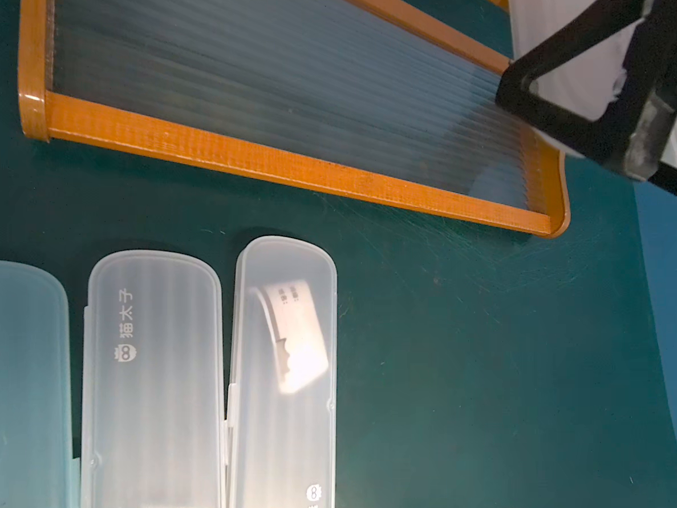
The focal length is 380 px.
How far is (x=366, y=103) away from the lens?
13.30 inches

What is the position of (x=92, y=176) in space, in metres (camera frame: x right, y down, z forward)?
(-0.144, -0.042, 0.219)

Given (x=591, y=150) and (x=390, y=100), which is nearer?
(x=591, y=150)

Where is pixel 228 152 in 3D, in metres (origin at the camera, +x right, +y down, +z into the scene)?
(-0.070, -0.059, 0.245)

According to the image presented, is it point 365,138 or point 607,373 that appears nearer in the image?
point 365,138

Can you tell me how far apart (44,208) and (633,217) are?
719 mm

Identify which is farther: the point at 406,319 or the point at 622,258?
the point at 622,258

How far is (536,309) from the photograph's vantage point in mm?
430

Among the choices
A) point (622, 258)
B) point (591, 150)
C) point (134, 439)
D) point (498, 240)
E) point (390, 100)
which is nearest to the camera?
point (591, 150)

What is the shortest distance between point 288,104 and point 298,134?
22 mm

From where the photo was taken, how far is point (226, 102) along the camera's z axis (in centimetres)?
26.9

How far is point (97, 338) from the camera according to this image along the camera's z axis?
0.19m

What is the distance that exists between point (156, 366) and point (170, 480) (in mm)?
59

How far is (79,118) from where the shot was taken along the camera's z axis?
0.661ft

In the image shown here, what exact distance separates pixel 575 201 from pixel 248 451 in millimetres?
494

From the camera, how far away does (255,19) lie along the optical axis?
0.30 m

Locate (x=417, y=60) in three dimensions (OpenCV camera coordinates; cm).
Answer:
(7.2, -16.7, 38.2)

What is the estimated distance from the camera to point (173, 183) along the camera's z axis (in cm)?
24.4

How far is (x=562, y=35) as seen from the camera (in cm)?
16.9

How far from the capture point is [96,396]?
0.609 feet

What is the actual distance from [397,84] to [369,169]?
0.09 m

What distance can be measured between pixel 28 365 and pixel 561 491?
0.48 meters

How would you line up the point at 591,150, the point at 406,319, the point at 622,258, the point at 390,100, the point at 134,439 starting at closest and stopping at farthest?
the point at 591,150, the point at 134,439, the point at 406,319, the point at 390,100, the point at 622,258
